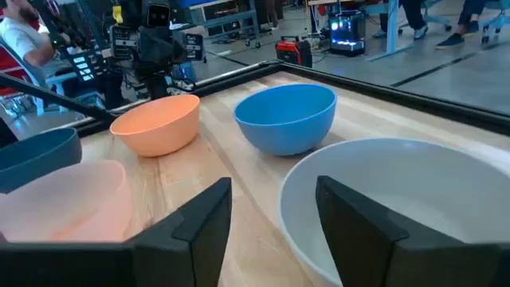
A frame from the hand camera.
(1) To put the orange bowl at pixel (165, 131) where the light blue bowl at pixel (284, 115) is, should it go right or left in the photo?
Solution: right
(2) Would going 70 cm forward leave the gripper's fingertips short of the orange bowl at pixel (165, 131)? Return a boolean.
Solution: false
